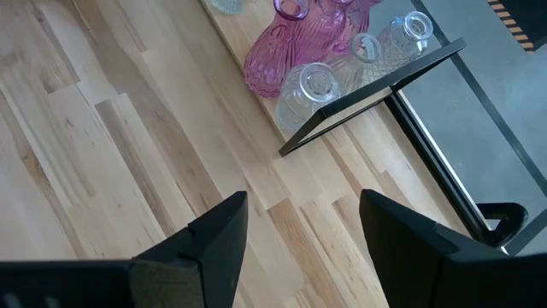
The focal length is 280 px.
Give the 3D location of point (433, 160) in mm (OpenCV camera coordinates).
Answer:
(260, 11, 464)

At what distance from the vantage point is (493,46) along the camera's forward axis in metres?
1.793

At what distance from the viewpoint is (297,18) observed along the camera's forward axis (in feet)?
0.865

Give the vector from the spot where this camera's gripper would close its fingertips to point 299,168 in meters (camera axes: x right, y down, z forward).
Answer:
(0.021, 0.003, 0.316)

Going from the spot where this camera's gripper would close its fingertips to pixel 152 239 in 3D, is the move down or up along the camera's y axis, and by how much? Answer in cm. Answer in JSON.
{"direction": "down", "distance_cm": 9.3}

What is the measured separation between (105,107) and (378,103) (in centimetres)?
42.1

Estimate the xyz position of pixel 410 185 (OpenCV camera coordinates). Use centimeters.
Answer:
(21.9, 5.2, 45.9)

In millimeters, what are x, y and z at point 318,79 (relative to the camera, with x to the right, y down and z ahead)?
(43, -81, 304)

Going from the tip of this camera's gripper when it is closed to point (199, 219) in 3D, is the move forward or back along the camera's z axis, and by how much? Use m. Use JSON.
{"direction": "back", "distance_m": 0.031}

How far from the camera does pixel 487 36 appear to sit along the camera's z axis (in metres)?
1.802

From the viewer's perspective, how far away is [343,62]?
1.067 feet

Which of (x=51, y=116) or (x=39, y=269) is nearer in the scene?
(x=39, y=269)

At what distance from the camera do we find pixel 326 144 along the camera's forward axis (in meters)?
0.444

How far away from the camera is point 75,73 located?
385 mm

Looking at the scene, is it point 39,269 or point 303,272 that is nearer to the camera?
point 39,269

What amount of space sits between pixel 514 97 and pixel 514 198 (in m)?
0.653

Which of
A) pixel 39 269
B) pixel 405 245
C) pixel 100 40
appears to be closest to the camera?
pixel 39 269

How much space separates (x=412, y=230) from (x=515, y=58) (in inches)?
94.61

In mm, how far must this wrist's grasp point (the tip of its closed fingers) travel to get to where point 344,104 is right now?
171

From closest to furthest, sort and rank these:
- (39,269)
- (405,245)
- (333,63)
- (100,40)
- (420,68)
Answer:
(39,269)
(405,245)
(420,68)
(333,63)
(100,40)

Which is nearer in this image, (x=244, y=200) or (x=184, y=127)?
(x=244, y=200)

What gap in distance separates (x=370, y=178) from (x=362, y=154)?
41mm

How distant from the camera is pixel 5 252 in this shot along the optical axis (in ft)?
1.063

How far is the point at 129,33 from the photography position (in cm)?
41.3

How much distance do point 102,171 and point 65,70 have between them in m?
0.155

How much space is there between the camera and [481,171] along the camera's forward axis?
1.552 m
